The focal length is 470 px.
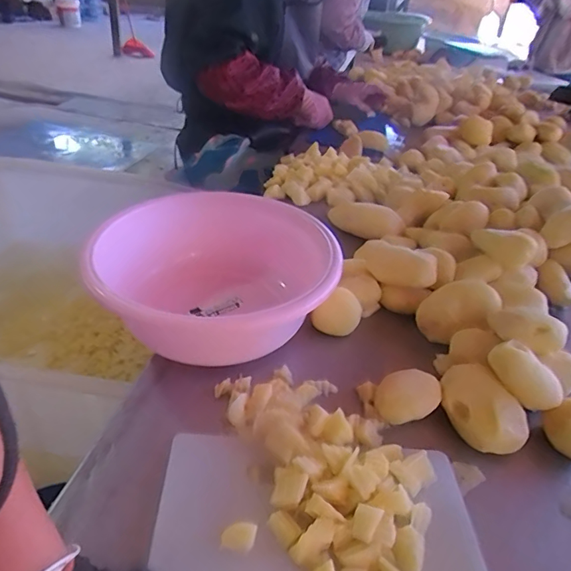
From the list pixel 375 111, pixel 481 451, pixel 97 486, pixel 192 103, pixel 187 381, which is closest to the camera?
pixel 97 486

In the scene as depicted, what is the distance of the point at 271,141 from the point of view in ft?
3.857

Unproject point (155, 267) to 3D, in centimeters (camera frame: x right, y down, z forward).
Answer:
(-17.9, -2.4, 63.1)

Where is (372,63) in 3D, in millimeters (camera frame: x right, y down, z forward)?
(384, -981, 2106)

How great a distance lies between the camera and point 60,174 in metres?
1.226

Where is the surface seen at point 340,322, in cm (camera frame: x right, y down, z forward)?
(6.4, 4.3, 54.9)

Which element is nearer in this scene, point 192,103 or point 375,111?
point 192,103

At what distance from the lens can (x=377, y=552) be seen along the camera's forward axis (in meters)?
0.346

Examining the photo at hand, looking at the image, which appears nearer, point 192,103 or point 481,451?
point 481,451

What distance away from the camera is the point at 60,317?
1.089 metres

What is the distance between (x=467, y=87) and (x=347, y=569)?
142.5 centimetres

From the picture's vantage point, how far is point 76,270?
3.791ft

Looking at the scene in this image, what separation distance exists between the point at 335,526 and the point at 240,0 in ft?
3.187

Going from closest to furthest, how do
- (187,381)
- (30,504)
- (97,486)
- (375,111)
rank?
(30,504) → (97,486) → (187,381) → (375,111)

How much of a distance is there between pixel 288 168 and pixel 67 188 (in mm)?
648

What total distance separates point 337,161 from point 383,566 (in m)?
0.766

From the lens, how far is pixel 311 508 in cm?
36.0

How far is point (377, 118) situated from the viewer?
139.2 cm

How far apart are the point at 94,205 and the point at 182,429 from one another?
0.951 metres

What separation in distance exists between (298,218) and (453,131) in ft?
2.546

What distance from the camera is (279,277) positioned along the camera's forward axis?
23.92 inches

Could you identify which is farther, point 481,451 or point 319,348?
point 319,348

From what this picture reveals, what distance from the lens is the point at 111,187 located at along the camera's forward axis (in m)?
1.249
